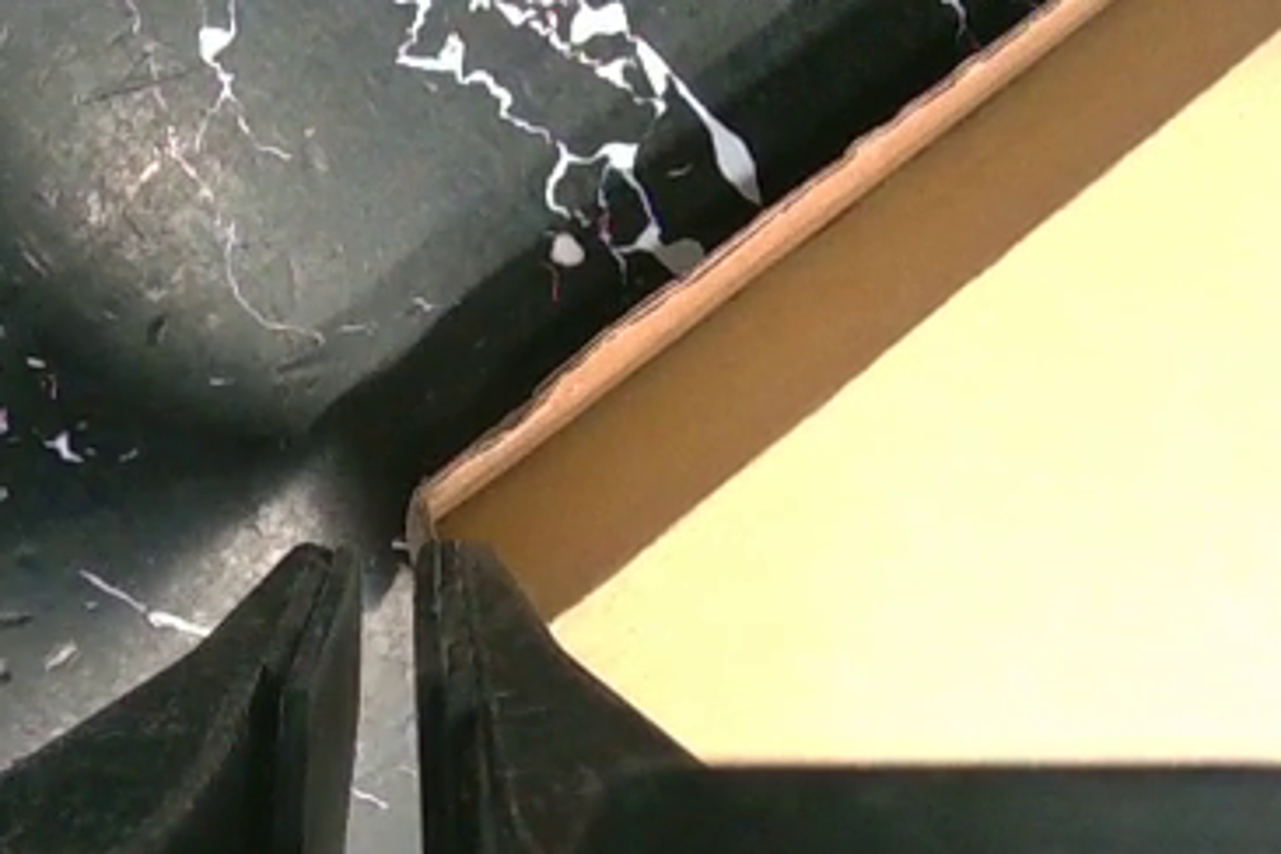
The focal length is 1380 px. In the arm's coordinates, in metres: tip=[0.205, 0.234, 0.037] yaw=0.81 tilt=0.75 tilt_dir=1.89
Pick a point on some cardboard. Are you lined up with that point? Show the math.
Cardboard: pixel (1198, 484)
Where the gripper would land, going straight down: (302, 506)
Gap right in the picture ≈ 0.115 m
Gap up in the picture ≈ -0.001 m
Picture right, in the arm's axes = (cos(yaw), sin(yaw)) = (cos(0.81), sin(0.81)) = (0.689, 0.724)
Picture up, in the arm's axes = (-sin(yaw), cos(yaw)) = (-0.724, 0.689)
Move = gap right × picture right + gap up × picture up = 0.115 × (0.689, 0.724) + (-0.001) × (-0.724, 0.689) = (0.080, 0.083) m
New position = tip + move = (0.205, 0.234) + (0.080, 0.083) = (0.285, 0.317) m
Length of the move = √(0.080² + 0.083²) = 0.115 m
Lined up (within 0.02 m)? 0.115 ≥ 0.02, so no
